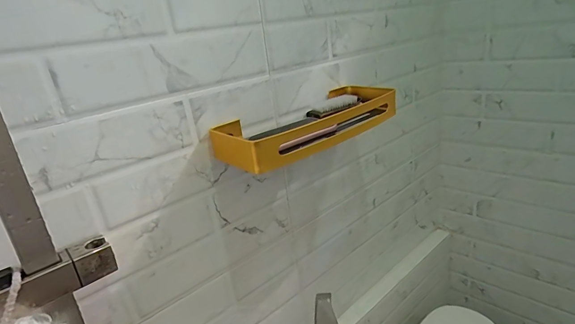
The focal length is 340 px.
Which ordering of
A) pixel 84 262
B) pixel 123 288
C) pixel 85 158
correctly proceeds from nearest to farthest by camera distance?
pixel 84 262
pixel 85 158
pixel 123 288

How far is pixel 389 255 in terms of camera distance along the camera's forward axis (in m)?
0.906

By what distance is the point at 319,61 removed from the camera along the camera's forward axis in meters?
0.618

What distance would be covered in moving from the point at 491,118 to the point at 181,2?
79.5 centimetres

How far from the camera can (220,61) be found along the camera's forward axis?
1.617ft

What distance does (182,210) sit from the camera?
0.499 m

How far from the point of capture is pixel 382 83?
0.761 m

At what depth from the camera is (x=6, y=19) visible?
333 mm

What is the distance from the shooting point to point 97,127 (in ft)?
1.343

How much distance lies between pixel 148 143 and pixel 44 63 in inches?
5.50

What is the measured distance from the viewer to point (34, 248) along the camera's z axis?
13.51 inches

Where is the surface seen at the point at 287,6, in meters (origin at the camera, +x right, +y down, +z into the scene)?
(0.000, -0.250, 0.547)

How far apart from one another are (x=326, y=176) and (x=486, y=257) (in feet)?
2.149

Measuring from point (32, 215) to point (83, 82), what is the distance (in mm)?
155

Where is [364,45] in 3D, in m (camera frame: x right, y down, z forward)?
(0.155, -0.234, 0.688)

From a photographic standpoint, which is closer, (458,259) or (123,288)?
(123,288)

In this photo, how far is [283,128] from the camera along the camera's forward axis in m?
0.592

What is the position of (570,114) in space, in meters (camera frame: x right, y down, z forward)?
(0.609, -0.102, 0.733)

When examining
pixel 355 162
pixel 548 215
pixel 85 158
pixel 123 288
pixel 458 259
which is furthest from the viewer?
pixel 458 259

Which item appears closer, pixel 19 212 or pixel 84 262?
pixel 19 212

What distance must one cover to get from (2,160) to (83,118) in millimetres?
101

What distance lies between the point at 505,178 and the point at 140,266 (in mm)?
891

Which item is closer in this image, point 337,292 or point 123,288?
point 123,288
